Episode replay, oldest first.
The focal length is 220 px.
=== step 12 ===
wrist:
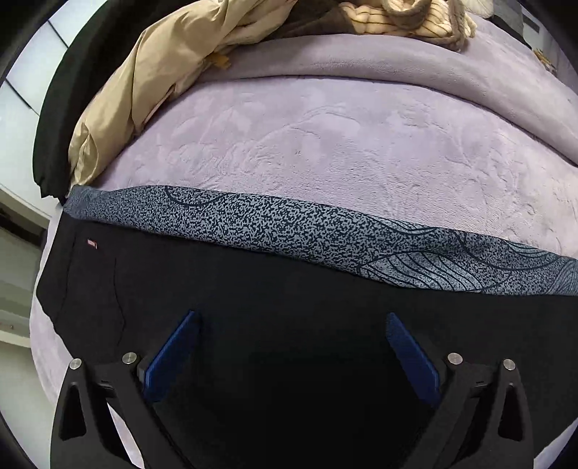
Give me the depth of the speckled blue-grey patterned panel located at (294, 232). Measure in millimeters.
114 millimeters
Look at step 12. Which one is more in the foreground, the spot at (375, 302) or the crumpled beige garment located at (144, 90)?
the spot at (375, 302)
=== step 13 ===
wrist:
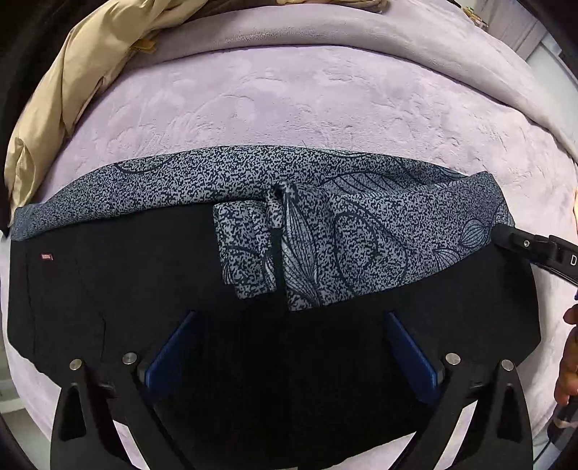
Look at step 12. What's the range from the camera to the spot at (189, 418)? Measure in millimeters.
96 millimeters
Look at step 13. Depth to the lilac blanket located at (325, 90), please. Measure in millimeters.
203 millimeters
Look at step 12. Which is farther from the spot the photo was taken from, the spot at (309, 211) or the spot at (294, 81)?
the spot at (294, 81)
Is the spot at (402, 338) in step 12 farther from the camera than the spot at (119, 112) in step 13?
no
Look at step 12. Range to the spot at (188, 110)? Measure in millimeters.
204 millimeters
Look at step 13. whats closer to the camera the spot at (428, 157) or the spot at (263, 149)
the spot at (263, 149)
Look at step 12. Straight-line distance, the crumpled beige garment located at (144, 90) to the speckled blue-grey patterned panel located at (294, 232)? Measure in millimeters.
258 millimeters
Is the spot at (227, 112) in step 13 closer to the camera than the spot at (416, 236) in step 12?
no
